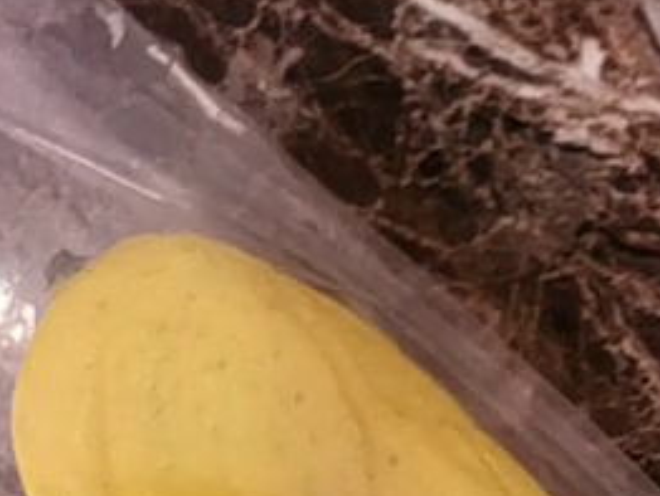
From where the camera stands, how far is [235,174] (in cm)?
11.4

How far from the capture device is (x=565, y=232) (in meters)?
0.109

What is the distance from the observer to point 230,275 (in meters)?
0.088

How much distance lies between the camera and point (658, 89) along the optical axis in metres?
0.102

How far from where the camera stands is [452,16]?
105 mm

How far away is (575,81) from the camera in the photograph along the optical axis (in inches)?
4.09

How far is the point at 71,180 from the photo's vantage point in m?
0.118

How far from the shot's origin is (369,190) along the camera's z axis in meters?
0.111

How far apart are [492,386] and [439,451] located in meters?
0.033

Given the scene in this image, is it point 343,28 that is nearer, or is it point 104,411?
point 104,411

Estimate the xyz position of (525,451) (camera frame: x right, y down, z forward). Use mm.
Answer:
(27, 29, 116)

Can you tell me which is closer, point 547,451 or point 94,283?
point 94,283

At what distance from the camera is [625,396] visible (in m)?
0.113

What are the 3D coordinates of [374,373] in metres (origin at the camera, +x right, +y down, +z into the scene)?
(0.004, 0.013, 0.087)

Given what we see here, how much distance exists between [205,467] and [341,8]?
59mm

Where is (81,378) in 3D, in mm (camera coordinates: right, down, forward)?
(-26, 14, 87)

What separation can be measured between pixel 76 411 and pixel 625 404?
2.83 inches
